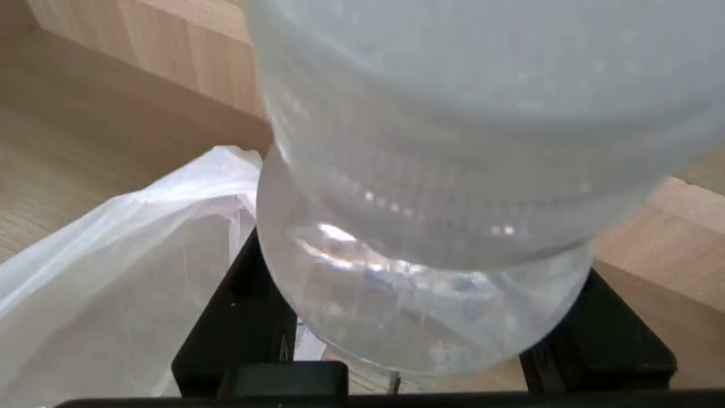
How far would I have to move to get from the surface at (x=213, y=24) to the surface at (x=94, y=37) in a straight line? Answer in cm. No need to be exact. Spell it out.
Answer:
Twenty-four centimetres.
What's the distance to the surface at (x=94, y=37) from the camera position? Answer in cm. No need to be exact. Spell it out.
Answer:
Fifty-six centimetres.
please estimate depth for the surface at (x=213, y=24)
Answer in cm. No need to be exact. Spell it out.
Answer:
Forty-seven centimetres.
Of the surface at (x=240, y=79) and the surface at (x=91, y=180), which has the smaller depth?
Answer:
The surface at (x=91, y=180).
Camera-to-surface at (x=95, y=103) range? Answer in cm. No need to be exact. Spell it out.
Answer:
Fifty-one centimetres.
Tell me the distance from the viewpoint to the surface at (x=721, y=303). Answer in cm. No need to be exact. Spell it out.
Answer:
Fifty-two centimetres.
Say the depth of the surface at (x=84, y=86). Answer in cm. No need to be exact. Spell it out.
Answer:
Fifty-three centimetres.
